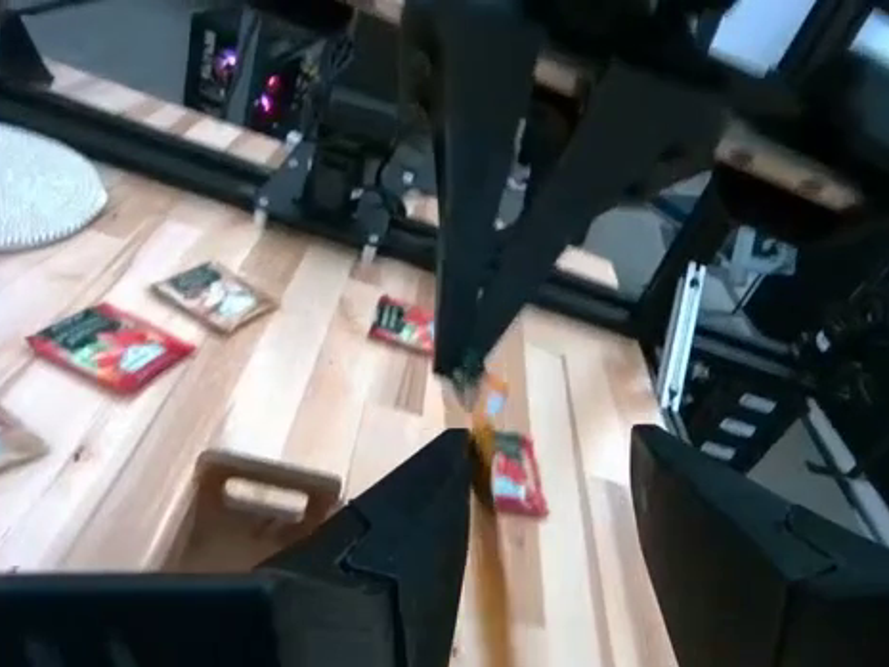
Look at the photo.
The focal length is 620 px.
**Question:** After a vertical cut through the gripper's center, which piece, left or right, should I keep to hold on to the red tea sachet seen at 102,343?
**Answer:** Left.

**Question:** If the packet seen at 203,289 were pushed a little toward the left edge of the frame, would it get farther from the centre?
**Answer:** Yes.

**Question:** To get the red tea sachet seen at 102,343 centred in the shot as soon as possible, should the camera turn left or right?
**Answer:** Left.

